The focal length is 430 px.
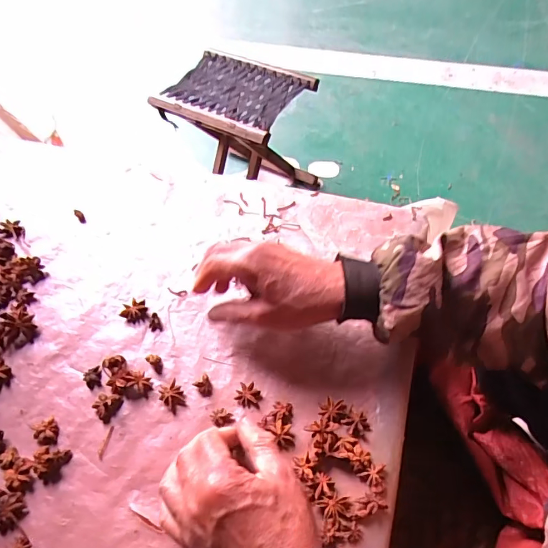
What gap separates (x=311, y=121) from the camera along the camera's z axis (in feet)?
5.20

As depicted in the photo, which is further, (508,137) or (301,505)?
(508,137)

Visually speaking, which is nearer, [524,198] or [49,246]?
[49,246]

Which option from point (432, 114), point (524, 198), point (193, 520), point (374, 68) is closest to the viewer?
point (193, 520)

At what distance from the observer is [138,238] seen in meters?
0.53

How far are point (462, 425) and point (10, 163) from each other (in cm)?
69.1

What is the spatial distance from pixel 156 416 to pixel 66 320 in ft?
0.51

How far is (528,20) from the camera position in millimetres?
1803

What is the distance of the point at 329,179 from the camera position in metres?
1.38

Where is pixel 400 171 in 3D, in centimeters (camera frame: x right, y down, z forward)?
(38.9, -30.6, 136.7)

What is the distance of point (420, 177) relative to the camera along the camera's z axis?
1342mm

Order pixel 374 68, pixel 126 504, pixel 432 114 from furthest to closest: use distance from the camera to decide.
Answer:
1. pixel 374 68
2. pixel 432 114
3. pixel 126 504

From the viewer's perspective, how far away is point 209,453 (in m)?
0.30

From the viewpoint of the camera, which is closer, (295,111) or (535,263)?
(535,263)

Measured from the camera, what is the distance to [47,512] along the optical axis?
0.35m

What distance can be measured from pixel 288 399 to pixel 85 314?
0.24 m

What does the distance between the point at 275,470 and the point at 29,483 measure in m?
0.23

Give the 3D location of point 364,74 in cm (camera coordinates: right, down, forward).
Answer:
(35.3, -75.0, 177.1)

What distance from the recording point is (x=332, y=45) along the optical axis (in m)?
1.96

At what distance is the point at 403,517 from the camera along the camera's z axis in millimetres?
492

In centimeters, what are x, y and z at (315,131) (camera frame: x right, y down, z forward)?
(14.5, -47.0, 154.2)

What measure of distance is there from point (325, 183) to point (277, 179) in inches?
5.88

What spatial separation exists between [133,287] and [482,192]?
1168 millimetres
